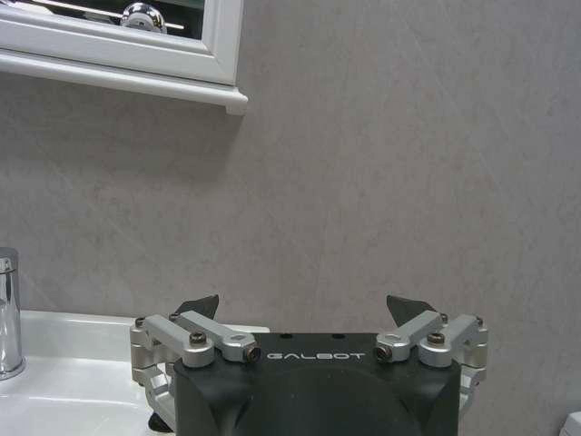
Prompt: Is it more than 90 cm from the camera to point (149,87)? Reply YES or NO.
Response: NO

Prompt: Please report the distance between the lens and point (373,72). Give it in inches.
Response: Looks like 24.1 in.

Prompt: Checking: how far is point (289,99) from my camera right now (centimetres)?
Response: Roughly 59.9 cm.

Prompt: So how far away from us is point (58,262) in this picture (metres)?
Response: Its depth is about 0.594 m.

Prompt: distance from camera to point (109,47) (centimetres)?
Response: 44.0 cm or so.

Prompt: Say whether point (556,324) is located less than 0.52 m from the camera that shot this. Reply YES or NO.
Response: NO

